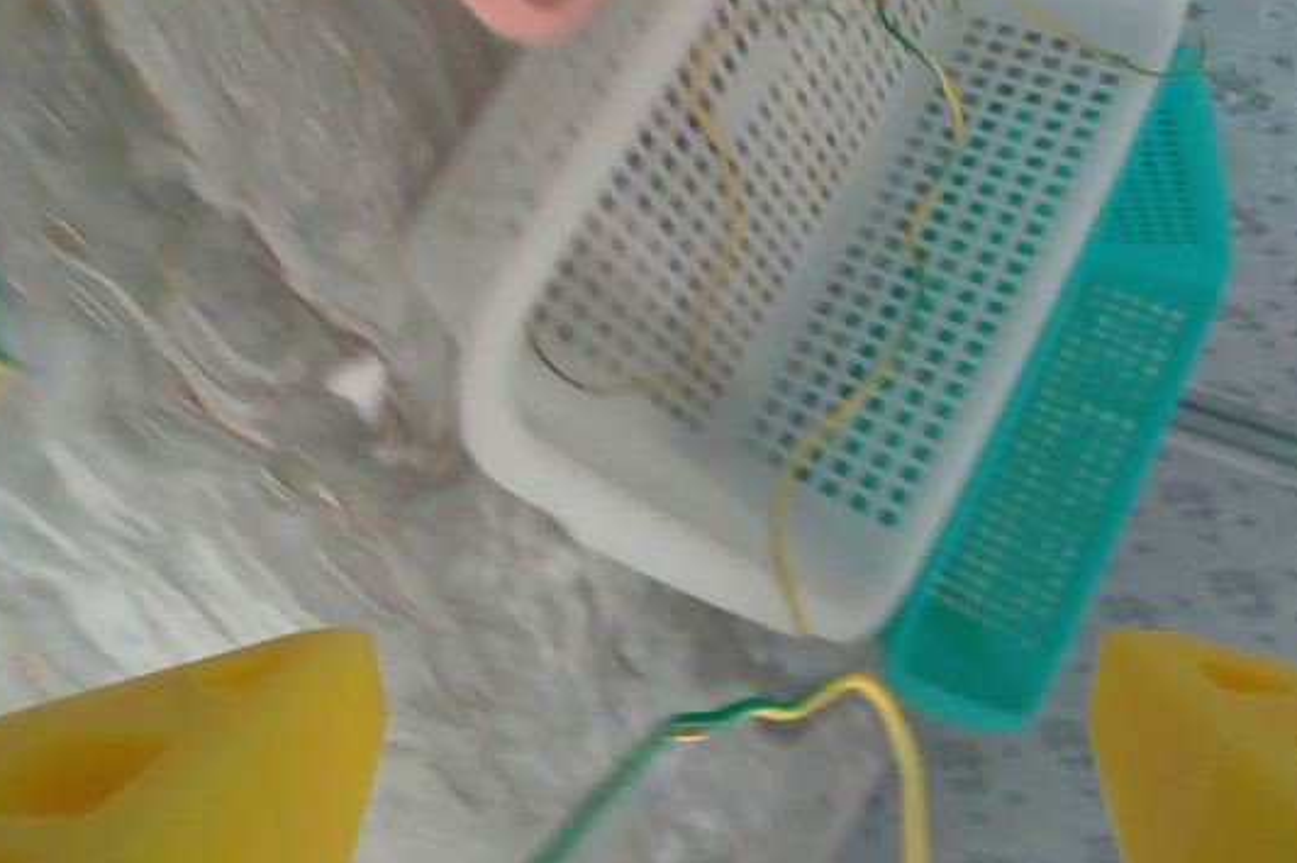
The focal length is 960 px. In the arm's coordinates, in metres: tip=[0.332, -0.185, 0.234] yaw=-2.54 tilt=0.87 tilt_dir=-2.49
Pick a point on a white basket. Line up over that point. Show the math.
White basket: at (722, 176)
Going straight down, the gripper lands at: (32, 238)
Gap right in the picture ≈ 0.235 m
Gap up in the picture ≈ -0.032 m, ignoring height (the point only appears above the landing spot because of the viewpoint)
Picture right, in the arm's axes = (cos(yaw), sin(yaw)) = (cos(-2.54), sin(-2.54)) = (-0.824, -0.566)
Picture up, in the arm's axes = (-sin(yaw), cos(yaw)) = (0.566, -0.824)
Move = gap right × picture right + gap up × picture up = 0.235 × (-0.824, -0.566) + (-0.032) × (0.566, -0.824) = (-0.212, -0.107) m
New position = tip + move = (0.332, -0.185) + (-0.212, -0.107) = (0.120, -0.292) m
Distance to move = √((-0.212)² + (-0.107)²) = 0.237 m
Lined up to begin with (within 0.02 m)? 0.237 ≥ 0.02, so no
